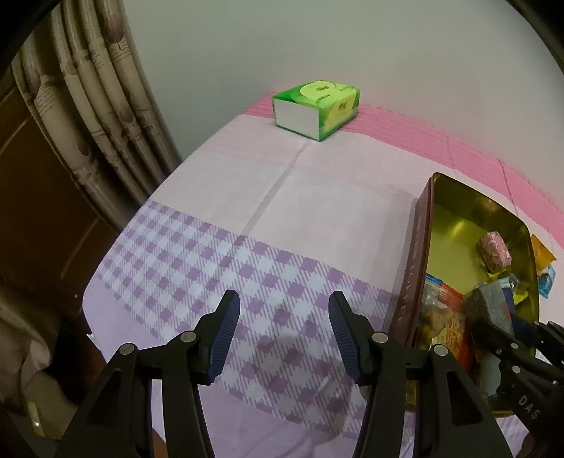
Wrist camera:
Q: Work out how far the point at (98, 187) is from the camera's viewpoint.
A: About 55.4 cm.
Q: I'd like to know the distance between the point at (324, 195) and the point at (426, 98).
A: Around 33.8 cm, point to point.
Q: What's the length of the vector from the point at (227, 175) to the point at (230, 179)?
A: Just about 1.0 cm.
